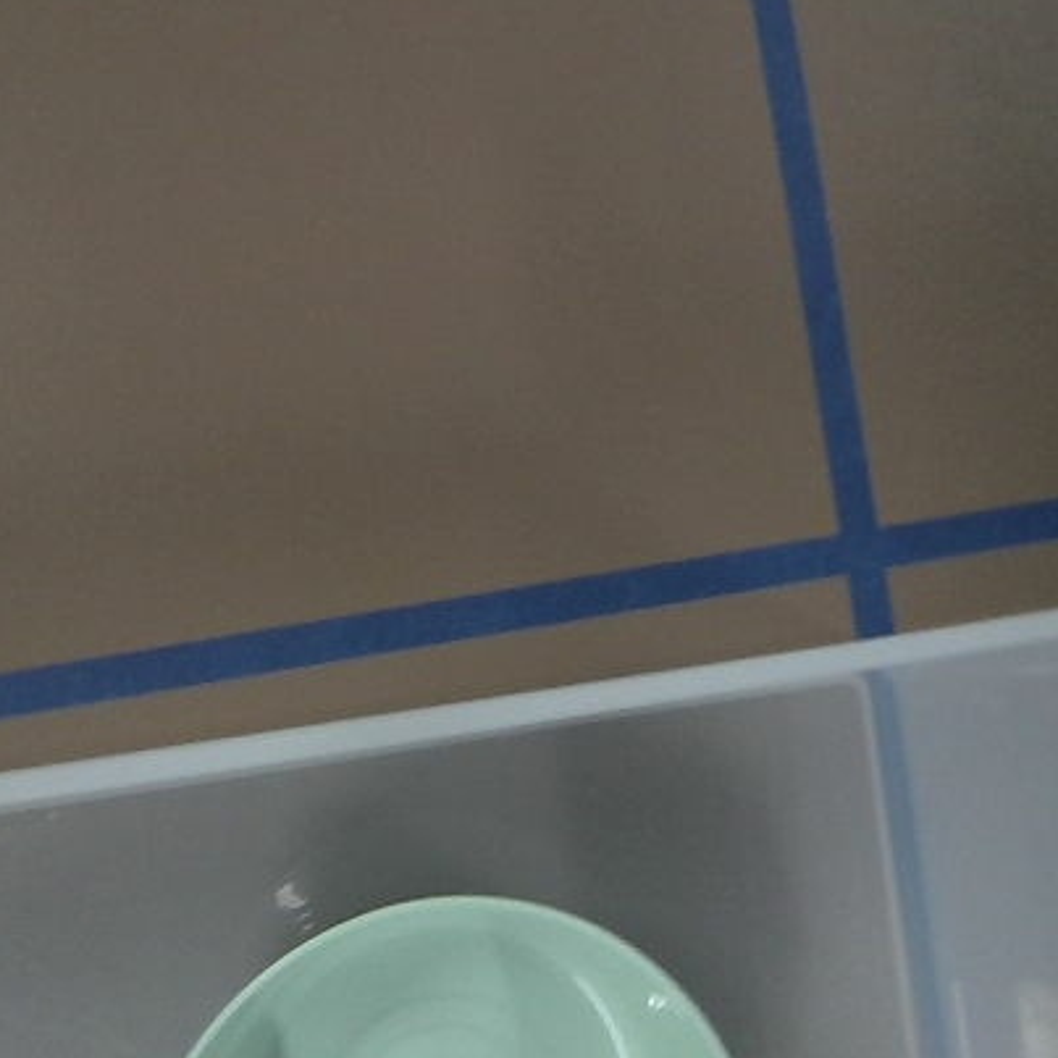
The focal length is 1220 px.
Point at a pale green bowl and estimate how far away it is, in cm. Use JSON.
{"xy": [465, 1019], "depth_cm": 28.1}
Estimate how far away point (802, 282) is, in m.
0.304
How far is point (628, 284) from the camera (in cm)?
29.9
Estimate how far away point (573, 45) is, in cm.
30.2
